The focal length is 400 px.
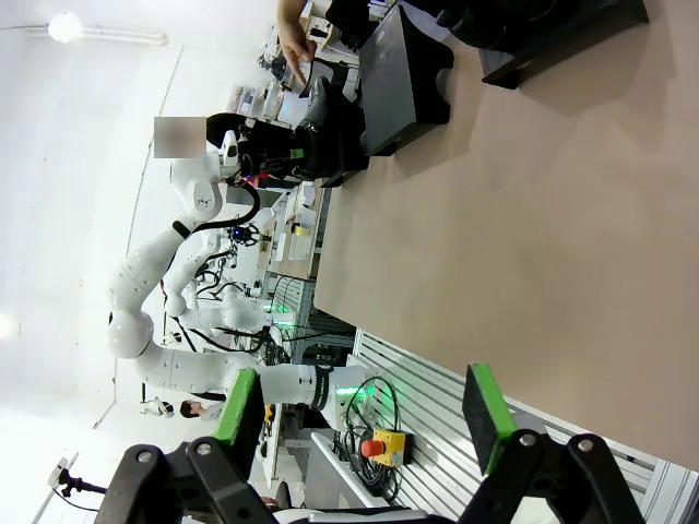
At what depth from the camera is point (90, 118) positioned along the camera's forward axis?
4273 millimetres

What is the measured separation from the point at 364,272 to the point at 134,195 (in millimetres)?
4655

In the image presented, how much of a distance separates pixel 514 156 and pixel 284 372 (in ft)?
2.613

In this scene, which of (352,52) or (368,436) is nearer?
(368,436)

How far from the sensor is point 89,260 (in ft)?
13.766

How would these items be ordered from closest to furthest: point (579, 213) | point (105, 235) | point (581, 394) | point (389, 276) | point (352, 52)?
point (581, 394) < point (579, 213) < point (389, 276) < point (352, 52) < point (105, 235)

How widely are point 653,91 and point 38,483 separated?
403.7 cm

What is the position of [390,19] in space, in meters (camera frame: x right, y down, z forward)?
(0.074, -0.463, 0.628)

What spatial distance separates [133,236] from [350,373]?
4379 millimetres

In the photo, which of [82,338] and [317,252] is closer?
[317,252]

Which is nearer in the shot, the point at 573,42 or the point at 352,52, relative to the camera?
the point at 573,42

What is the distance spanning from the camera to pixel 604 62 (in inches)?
12.24

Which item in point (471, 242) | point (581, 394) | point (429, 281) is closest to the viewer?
point (581, 394)

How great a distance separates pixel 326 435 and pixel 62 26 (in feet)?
13.739

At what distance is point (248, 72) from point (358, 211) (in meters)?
5.210

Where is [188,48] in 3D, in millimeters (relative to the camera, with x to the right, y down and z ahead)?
(-2393, -3266, 4880)

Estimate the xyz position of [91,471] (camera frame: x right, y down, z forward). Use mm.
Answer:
(-2338, 1815, 2696)

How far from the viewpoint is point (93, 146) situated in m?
4.290

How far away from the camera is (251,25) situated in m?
4.669

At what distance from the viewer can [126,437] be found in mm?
3455

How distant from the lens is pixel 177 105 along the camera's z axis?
4793 millimetres

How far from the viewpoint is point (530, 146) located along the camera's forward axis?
0.424 m

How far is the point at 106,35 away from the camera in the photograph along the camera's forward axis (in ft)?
13.888
